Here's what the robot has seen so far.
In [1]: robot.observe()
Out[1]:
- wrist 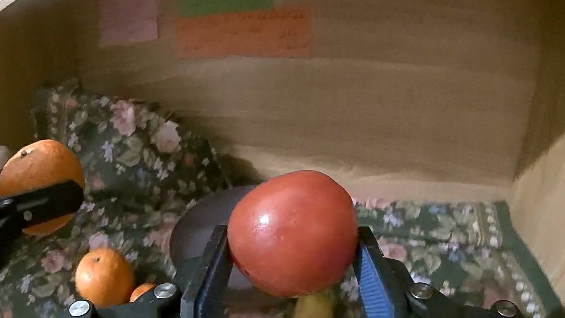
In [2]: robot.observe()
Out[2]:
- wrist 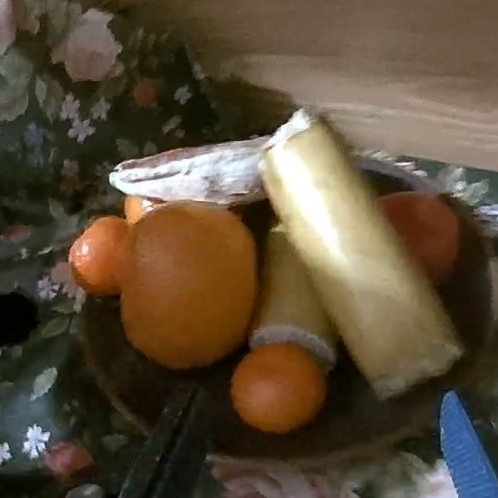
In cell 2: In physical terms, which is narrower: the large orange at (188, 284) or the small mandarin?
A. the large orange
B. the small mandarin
B.
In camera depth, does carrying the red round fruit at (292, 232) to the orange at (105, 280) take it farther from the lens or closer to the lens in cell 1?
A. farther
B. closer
A.
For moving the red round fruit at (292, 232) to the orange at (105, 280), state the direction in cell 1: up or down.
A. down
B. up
A.
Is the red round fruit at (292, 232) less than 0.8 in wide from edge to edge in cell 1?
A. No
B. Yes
A.
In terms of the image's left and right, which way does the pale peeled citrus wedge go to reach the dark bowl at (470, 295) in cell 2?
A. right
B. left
A.
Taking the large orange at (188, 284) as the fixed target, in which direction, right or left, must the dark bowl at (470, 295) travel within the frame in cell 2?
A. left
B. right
A.
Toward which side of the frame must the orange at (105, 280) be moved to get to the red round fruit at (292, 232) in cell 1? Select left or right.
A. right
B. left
A.
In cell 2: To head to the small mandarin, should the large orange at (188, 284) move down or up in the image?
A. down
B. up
A.
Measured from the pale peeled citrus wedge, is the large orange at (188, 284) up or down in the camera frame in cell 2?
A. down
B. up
A.
